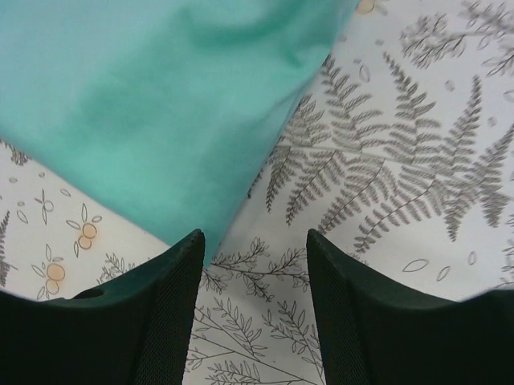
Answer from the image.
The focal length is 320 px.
Looking at this frame, how far are the fingertips from the teal cloth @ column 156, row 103 (centimetres)? Answer in a sentence.
Answer: Measured at the fingertips, my distance to the teal cloth is 8.2 cm.
